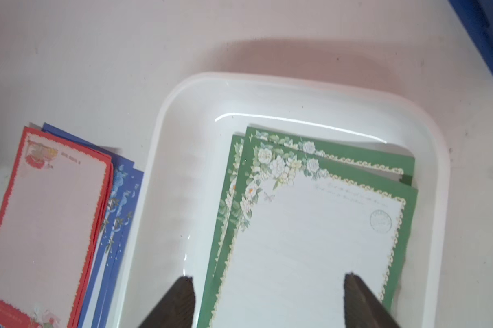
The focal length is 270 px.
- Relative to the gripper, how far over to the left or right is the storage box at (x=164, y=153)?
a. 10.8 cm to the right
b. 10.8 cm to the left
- b.
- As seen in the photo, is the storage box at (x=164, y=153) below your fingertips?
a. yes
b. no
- b.
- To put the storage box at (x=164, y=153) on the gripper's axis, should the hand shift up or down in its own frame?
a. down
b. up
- a.
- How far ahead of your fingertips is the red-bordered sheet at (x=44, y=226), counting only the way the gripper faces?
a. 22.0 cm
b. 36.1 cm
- a.
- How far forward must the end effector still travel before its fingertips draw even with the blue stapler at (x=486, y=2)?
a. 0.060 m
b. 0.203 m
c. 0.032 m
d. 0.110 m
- b.
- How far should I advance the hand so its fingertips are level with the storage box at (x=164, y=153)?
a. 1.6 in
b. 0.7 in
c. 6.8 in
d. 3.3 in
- c.
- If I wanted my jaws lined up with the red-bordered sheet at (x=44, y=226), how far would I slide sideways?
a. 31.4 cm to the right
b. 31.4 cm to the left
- b.
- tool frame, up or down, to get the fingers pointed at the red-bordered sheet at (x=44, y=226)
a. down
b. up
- a.
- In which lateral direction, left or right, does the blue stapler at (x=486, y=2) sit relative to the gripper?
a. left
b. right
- b.
